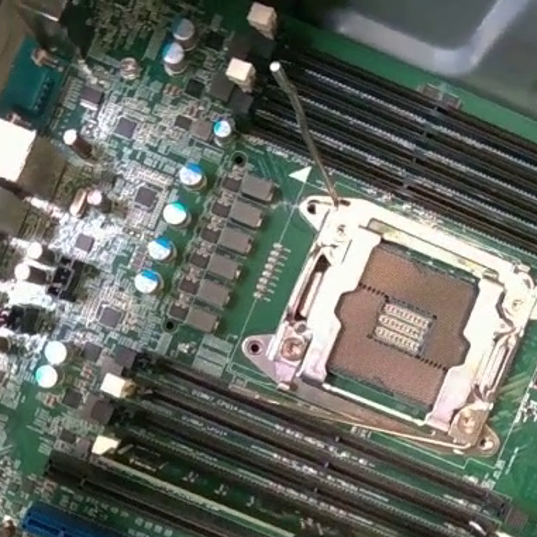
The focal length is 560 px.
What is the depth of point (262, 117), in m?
0.202
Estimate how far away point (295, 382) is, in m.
0.207
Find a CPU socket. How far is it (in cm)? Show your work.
Location: (396, 338)
Edge pixels: (296, 285), (507, 373)
Size in pixels = √((507 - 296)² + (373 - 285)²) = 229 px
Real size ≈ 8.4 cm
Depth = focal length × real size / size in pixels = 560 × 8.4 / 229 = 20.5 cm
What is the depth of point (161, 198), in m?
0.207
